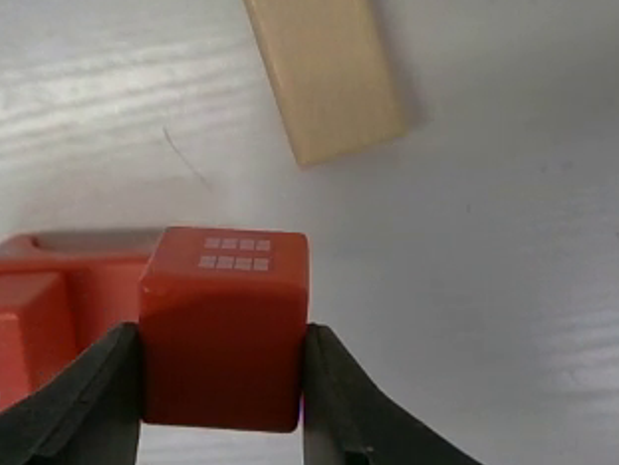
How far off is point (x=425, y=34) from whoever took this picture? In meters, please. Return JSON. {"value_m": 0.208}
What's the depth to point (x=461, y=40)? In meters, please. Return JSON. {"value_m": 0.208}
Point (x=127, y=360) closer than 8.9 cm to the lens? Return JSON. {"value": false}
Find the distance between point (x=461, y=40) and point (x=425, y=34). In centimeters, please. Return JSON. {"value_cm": 0.9}
